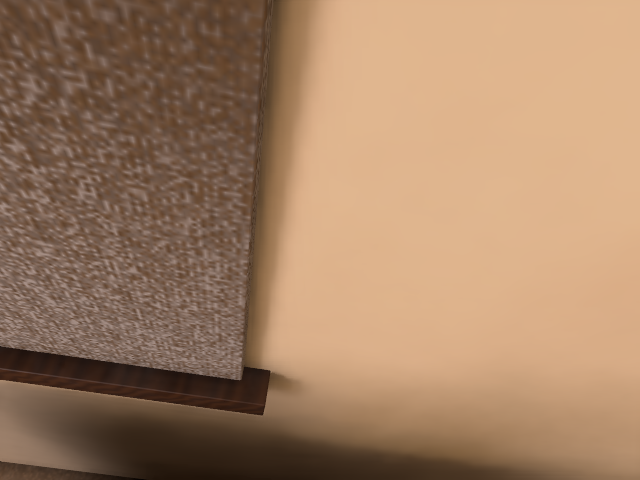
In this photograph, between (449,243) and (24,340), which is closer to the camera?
(449,243)

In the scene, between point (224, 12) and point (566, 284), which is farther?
point (566, 284)

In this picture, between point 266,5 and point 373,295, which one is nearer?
point 266,5

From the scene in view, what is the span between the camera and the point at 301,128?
252 mm

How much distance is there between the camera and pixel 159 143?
0.242m

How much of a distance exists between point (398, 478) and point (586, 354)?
65.6 cm

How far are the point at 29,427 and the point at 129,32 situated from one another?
3.098 feet

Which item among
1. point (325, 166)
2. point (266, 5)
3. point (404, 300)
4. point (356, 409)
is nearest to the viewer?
point (266, 5)

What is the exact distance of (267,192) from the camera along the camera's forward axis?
0.296 metres

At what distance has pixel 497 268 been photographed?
34.0 centimetres

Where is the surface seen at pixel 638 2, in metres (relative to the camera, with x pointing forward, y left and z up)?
(0.186, -0.123, 0.092)

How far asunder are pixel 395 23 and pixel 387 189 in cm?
10.3

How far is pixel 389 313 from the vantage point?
408 mm

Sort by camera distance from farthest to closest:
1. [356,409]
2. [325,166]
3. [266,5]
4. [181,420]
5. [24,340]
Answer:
1. [181,420]
2. [356,409]
3. [24,340]
4. [325,166]
5. [266,5]

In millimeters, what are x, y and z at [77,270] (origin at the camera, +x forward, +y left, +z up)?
(355, 180, -23)

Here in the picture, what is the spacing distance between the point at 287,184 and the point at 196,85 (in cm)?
9.1

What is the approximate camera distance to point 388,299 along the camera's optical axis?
0.389 meters

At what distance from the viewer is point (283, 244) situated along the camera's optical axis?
33.9cm

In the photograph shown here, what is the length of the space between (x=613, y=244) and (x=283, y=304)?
0.815 ft

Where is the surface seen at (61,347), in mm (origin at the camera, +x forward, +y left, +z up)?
(487, 262, -109)

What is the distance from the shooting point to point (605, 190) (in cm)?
26.9

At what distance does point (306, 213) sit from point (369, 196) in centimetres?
4.4

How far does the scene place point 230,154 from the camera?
24.4 cm
